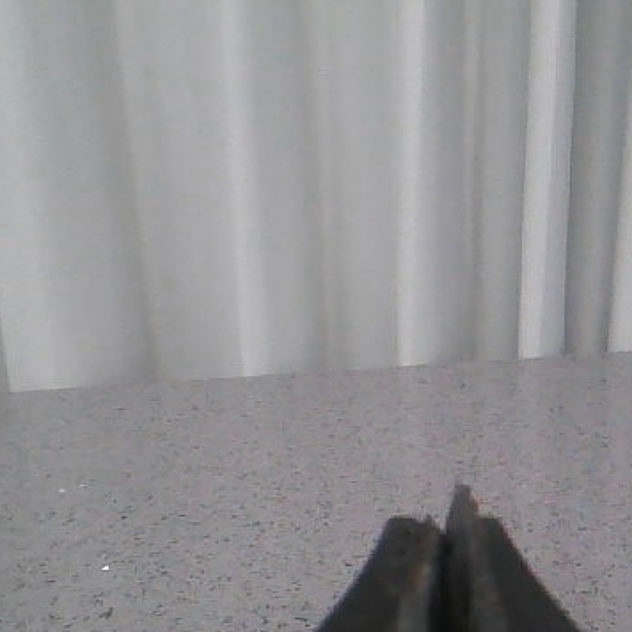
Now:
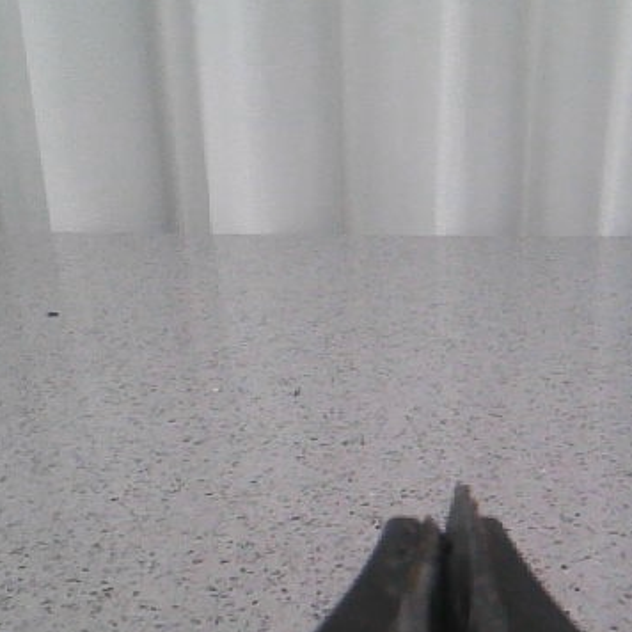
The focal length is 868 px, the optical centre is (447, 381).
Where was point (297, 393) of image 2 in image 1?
[113, 614]
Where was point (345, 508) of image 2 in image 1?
out of view
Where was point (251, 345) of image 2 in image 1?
[64, 553]
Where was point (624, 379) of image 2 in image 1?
hidden
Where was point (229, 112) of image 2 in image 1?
[26, 279]
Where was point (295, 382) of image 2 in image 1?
[111, 599]
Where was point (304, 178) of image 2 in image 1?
[109, 333]
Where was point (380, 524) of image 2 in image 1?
out of view
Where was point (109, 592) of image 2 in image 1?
out of view
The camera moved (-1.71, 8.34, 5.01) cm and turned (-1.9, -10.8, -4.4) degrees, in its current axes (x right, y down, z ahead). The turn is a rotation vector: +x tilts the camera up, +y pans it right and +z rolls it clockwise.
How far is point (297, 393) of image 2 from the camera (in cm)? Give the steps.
In image 1: (113, 614)
Lens distortion: small
With the camera's turn undone = (113, 614) rotated by (1.9, 10.8, 4.4) degrees = (277, 553)
Disparity in y = 553 - 393 = 160 px
Pixels from centre = 553 - 381 = 172 px
Depth = (focal length · move down - pixels from centre · move ahead) / disparity = (868 · 8.34 - 172 · 5.01) / 160 = (7239.12 - 861.72) / 160 = 6377.4 / 160 = 39.9 cm
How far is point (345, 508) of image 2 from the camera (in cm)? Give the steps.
In image 1: out of view, so can't triangulate
Estimated depth ≈ 30.5 cm
